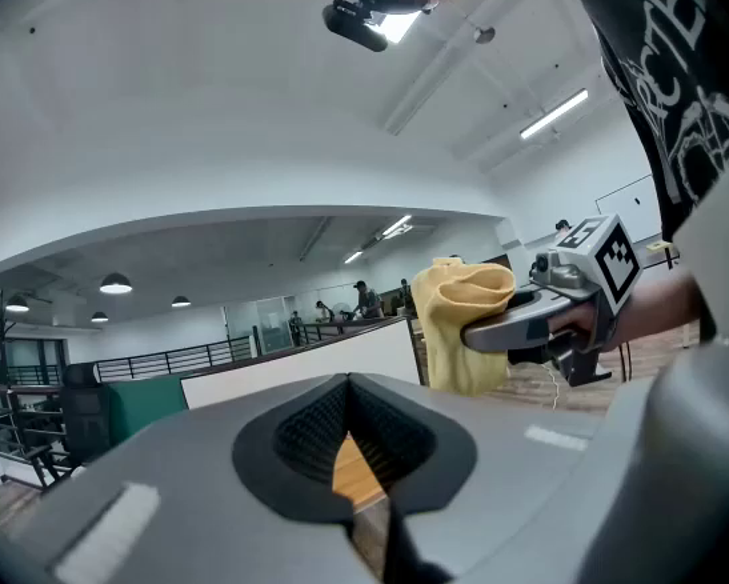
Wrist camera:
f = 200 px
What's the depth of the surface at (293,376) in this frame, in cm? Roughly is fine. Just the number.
126
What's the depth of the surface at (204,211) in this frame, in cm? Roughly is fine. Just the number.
113
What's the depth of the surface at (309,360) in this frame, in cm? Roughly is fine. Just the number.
133
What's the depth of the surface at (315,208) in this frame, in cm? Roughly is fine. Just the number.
160
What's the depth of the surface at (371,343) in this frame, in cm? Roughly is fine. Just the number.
160
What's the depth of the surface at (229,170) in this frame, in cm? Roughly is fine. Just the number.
123
